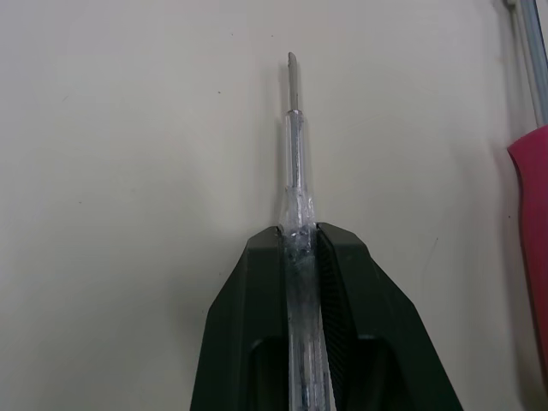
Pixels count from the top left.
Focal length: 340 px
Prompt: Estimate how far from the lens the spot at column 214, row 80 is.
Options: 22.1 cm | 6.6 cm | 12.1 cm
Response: 12.1 cm

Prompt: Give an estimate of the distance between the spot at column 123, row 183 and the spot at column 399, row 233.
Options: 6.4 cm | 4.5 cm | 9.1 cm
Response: 9.1 cm

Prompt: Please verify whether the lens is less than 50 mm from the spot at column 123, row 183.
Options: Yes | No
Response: No

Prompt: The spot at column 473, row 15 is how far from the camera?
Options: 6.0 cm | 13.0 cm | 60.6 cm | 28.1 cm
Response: 13.0 cm

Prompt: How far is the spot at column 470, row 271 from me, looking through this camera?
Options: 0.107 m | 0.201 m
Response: 0.107 m

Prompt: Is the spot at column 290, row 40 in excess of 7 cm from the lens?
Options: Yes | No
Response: Yes

